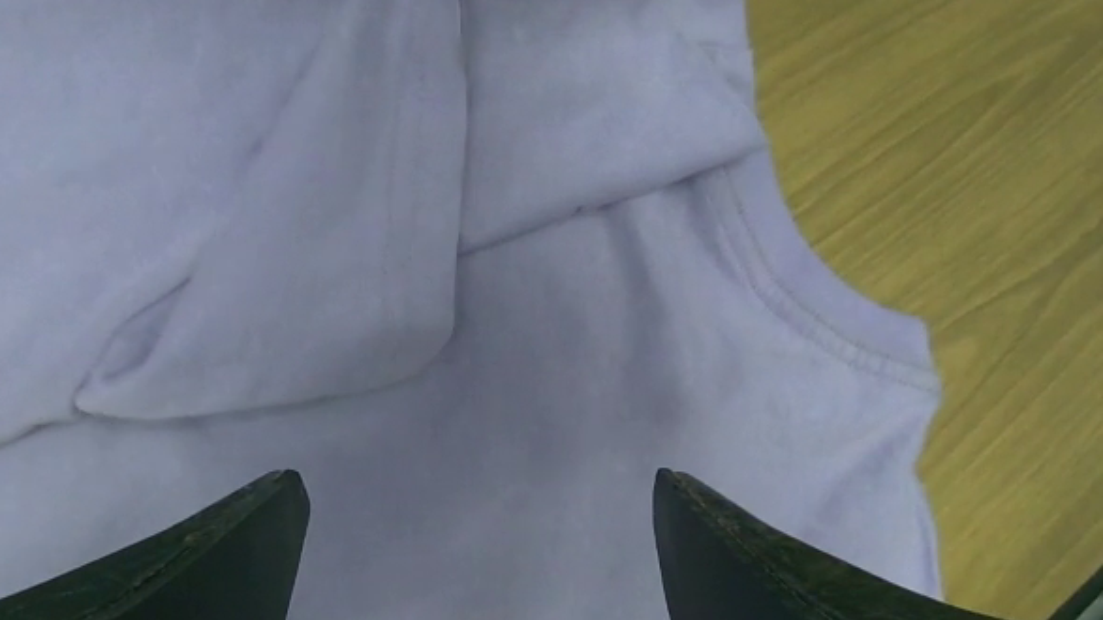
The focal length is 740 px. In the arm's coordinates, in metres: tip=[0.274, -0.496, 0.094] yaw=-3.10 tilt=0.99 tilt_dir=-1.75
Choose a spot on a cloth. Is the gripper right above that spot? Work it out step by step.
Cloth: at (419, 226)
Spot straight below the gripper: (411, 476)
Offset right in the picture ≈ 0.002 m
Offset up in the picture ≈ 0.074 m
Picture right, in the arm's axes = (cos(yaw), sin(yaw)) = (cos(-3.10), sin(-3.10)) = (-0.999, -0.042)
Picture up, in the arm's axes = (-sin(yaw), cos(yaw)) = (0.042, -0.999)
Move = offset right × picture right + offset up × picture up = 0.002 × (-0.999, -0.042) + 0.074 × (0.042, -0.999) = (0.001, -0.074) m
New position = tip + move = (0.274, -0.496) + (0.001, -0.074) = (0.275, -0.570) m
Length of the move = √(0.001² + (-0.074)²) = 0.074 m
Lined up (within 0.02 m)? 0.074 ≥ 0.02, so no
